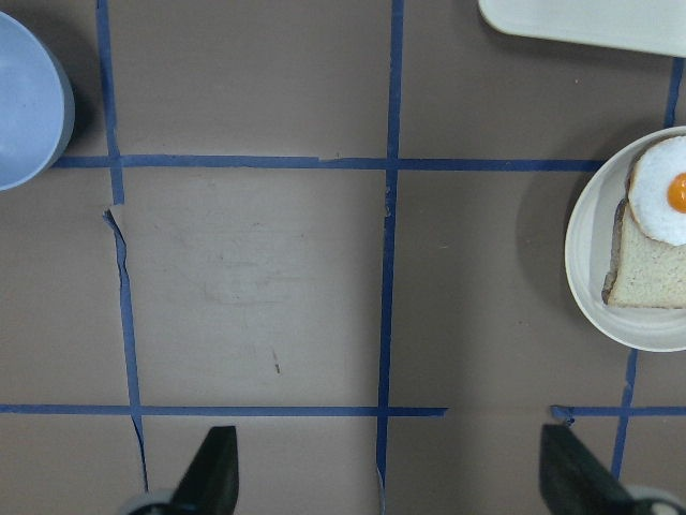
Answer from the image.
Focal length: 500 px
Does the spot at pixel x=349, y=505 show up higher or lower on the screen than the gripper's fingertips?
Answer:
lower
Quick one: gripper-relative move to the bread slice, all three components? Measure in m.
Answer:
0.253 m right, 0.011 m up, 0.286 m forward
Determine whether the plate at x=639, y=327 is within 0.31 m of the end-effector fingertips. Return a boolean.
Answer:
false
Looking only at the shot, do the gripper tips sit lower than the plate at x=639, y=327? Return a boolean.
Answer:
true
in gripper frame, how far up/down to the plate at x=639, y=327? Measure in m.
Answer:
0.040 m down
